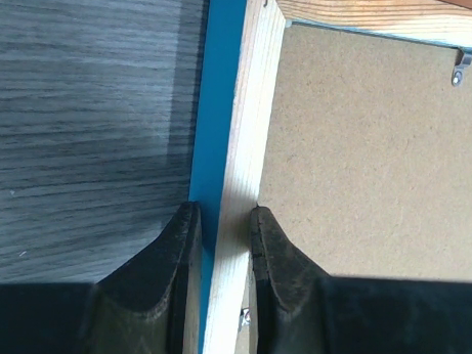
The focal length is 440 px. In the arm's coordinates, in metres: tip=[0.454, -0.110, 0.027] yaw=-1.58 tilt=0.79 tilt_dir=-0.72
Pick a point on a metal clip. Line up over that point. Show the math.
Metal clip: pixel (466, 56)
Spot straight below the gripper: (221, 212)
Error right in the image ≈ 0.127 m
Error up in the image ≈ 0.047 m
Image right, in the arm's axes = (cos(yaw), sin(yaw)) = (cos(-1.58), sin(-1.58)) = (-0.009, -1.000)
Image up, in the arm's axes = (-sin(yaw), cos(yaw)) = (1.000, -0.009)
Move = error right * image right + error up * image up = 0.127 * (-0.009, -1.000) + 0.047 * (1.000, -0.009) = (0.046, -0.127) m
Goal = tip + move = (0.454, -0.110) + (0.046, -0.127) = (0.500, -0.237) m
Length of the move = sqrt(0.046^2 + (-0.127)^2) = 0.135 m
Already lined up (within 0.02 m)? 0.135 >= 0.02, so no
